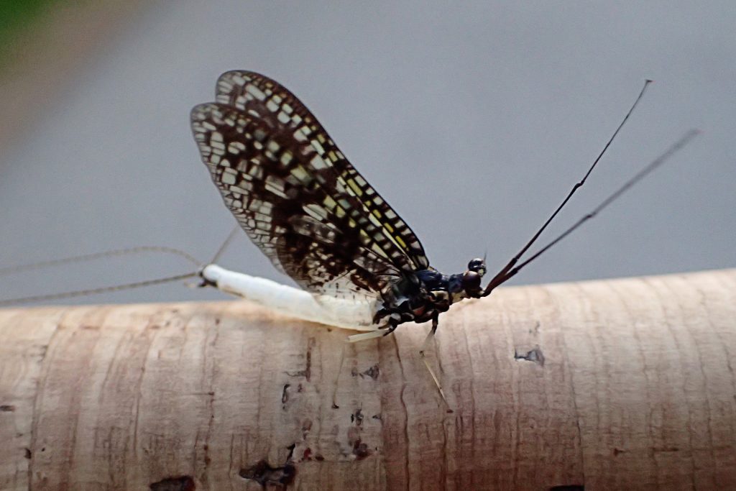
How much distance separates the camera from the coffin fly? I'd estimate 7.2 cm.
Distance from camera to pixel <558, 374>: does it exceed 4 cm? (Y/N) Y
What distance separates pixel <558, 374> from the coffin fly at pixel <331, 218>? I'd say 1.7 cm.
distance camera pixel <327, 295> 7.3 cm from the camera.
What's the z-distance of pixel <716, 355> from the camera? Approximately 6.8 cm.
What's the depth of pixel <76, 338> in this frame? 7.0 cm or so.
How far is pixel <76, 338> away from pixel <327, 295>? Around 1.6 cm.
